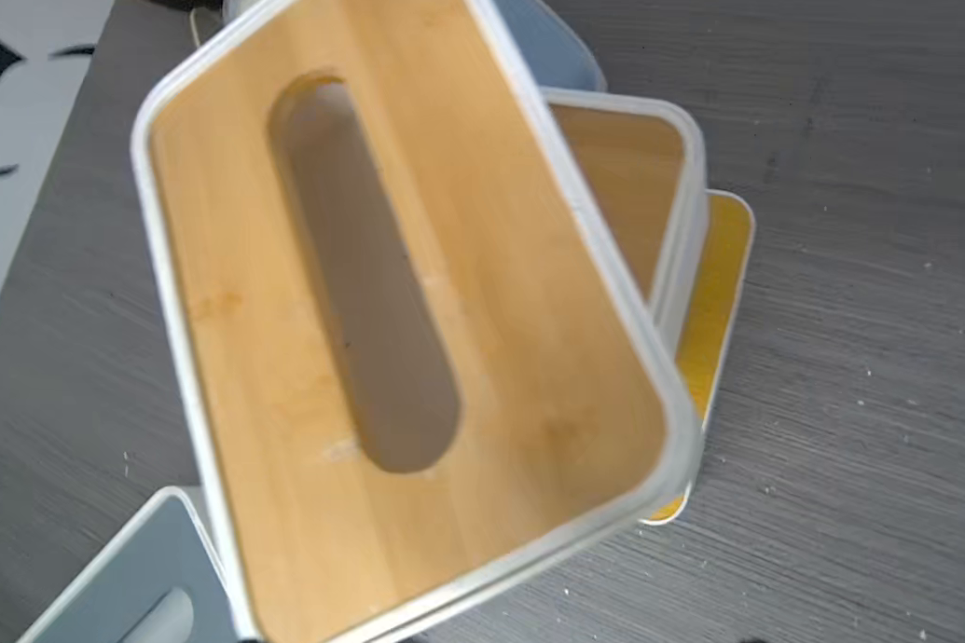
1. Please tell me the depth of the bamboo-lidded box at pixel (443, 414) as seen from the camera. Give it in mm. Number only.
155
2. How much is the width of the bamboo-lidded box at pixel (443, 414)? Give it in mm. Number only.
125
